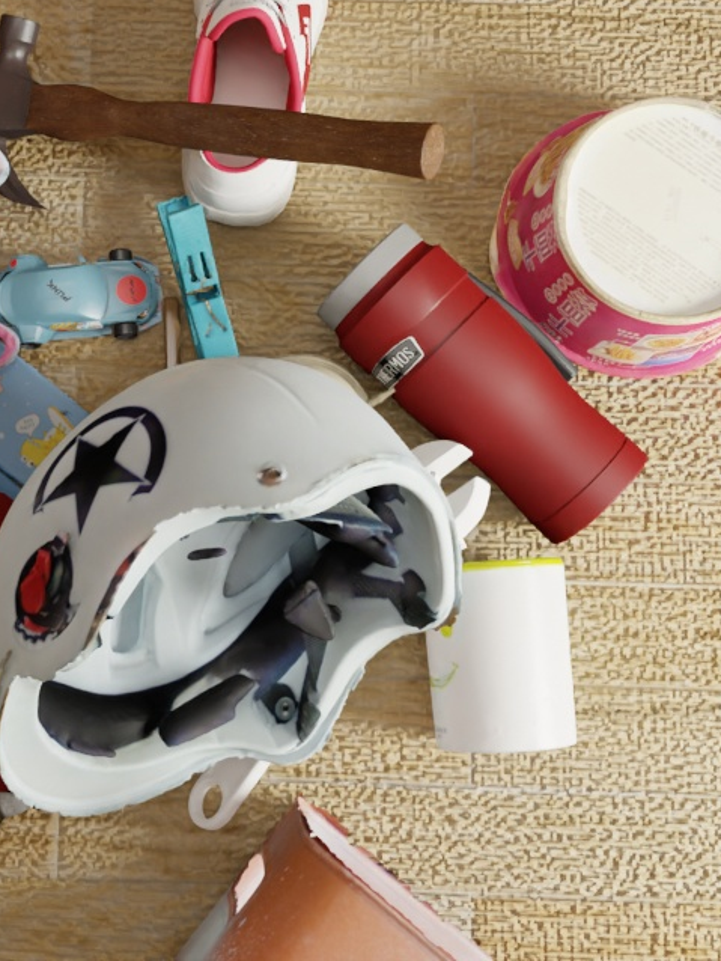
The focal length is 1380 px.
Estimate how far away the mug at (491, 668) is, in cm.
80.3
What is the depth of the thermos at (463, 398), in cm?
83.2
